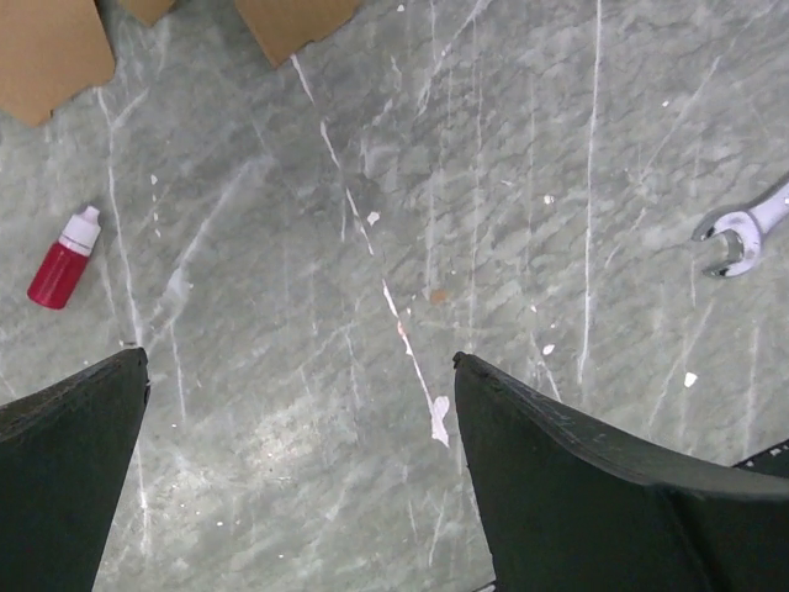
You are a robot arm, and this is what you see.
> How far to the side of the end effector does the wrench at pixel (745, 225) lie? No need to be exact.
11 in right.
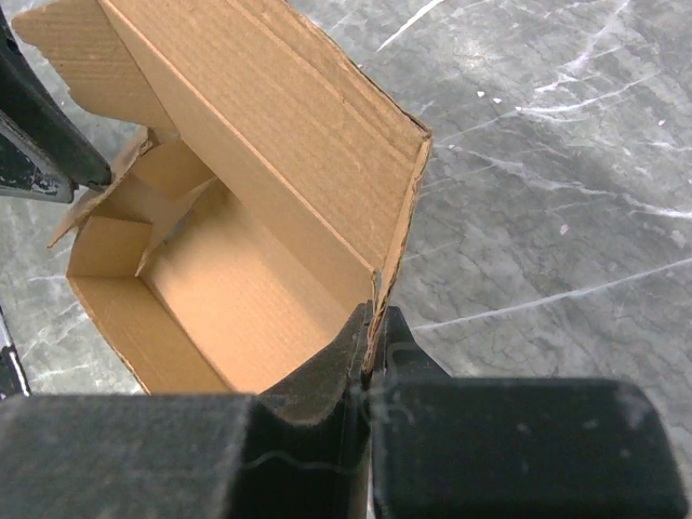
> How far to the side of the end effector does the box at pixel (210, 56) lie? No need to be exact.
2 in left.
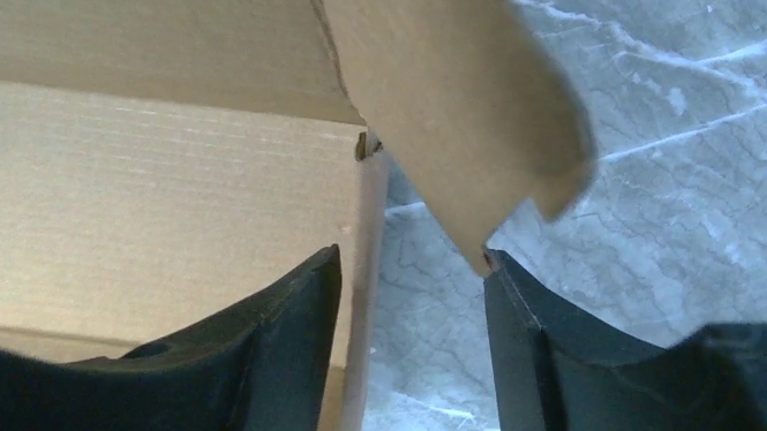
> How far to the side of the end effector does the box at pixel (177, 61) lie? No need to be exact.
3 in left.
